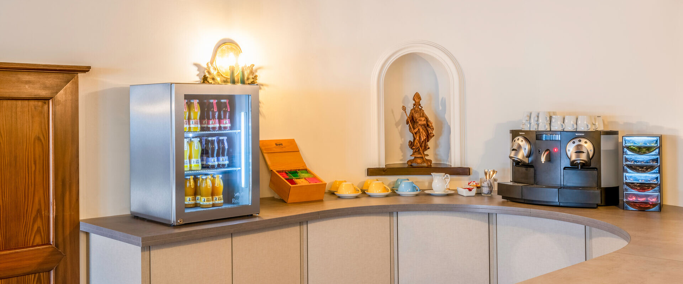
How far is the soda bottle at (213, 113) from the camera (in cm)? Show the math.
Endpoints: (212, 99), (213, 130)
Actual span ≈ 17.4 cm
Span in the image = √((213 - 212)² + (130 - 99)²) = 31 px
Focal length ≈ 510 px
Depth = focal length · actual span / span in the image = 510 · 17.4 / 31 = 286.3 cm
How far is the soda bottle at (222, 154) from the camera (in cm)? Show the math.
Endpoints: (221, 136), (223, 168)
Actual span ≈ 17.9 cm
Span in the image = √((223 - 221)² + (168 - 136)²) = 32 px
Depth = focal length · actual span / span in the image = 510 · 17.9 / 32 = 285.3 cm
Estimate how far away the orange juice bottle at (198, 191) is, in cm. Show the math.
Endpoints: (201, 174), (196, 206)
Actual span ≈ 17.6 cm
Span in the image = √((201 - 196)² + (206 - 174)²) = 32 px
Depth = focal length · actual span / span in the image = 510 · 17.6 / 32 = 280.5 cm
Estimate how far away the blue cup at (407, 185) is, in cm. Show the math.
Endpoints: (397, 190), (420, 190)
Actual span ≈ 16.2 cm
Span in the image = 420 - 397 = 23 px
Depth = focal length · actual span / span in the image = 510 · 16.2 / 23 = 359.2 cm
